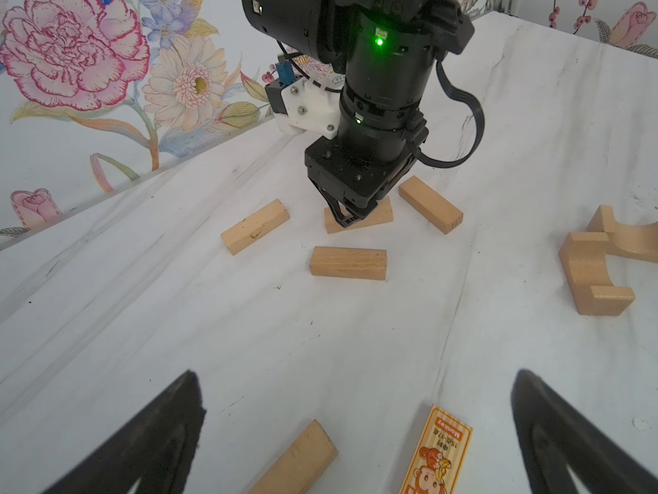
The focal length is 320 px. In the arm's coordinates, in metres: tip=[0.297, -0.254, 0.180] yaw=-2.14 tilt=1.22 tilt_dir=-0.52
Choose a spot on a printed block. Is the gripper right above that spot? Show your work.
Printed block: pixel (436, 453)
Going straight down, the gripper lands at: (389, 468)
Offset right in the image ≈ 0.031 m
Offset up in the image ≈ 0.005 m
Image right, in the arm's axes = (cos(yaw), sin(yaw)) = (cos(-2.14), sin(-2.14)) = (-0.539, -0.842)
Image up, in the arm's axes = (-sin(yaw), cos(yaw)) = (0.842, -0.539)
Move = offset right · image right + offset up · image up = 0.031 · (-0.539, -0.842) + 0.005 · (0.842, -0.539) = (-0.012, -0.029) m
Target = tip + move = (0.297, -0.254) + (-0.012, -0.029) = (0.285, -0.283) m
Distance to move = √((-0.012)² + (-0.029)²) = 0.031 m
Lined up (within 0.02 m)? 0.031 ≥ 0.02, so no
